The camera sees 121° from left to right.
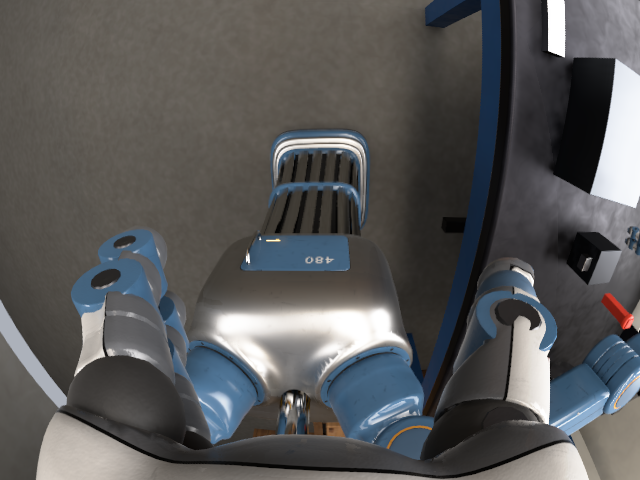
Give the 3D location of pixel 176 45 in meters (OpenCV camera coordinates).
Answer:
(-0.751, -1.018, 1.237)

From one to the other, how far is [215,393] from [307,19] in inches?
59.54

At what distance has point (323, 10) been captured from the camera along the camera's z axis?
1162mm

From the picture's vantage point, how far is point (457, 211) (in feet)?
5.296

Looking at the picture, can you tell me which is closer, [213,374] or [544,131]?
[213,374]

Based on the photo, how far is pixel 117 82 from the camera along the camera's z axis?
1313 millimetres

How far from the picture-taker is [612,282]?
2.664ft

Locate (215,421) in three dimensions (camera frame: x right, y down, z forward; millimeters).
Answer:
(-150, 260, 363)

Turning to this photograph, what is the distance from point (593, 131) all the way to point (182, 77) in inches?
67.53

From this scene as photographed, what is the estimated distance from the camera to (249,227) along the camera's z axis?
1.715 m

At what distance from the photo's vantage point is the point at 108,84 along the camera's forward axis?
1.314 metres

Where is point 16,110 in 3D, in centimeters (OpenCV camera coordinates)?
(-231.7, -98.9, 132.2)

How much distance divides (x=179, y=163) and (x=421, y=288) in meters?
1.658

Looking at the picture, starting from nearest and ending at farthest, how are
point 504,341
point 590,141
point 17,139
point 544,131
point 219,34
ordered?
point 504,341 → point 590,141 → point 544,131 → point 219,34 → point 17,139

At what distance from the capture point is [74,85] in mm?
1294

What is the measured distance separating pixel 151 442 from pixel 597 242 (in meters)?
1.076

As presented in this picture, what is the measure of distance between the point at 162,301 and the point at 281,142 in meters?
1.294

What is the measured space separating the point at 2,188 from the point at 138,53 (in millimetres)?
1974

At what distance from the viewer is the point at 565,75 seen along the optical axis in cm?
52.3

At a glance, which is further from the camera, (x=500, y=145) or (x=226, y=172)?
(x=226, y=172)

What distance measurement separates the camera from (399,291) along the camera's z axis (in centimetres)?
188.5

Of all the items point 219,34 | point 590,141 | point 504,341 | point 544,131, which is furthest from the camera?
point 219,34

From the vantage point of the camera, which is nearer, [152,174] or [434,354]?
[434,354]
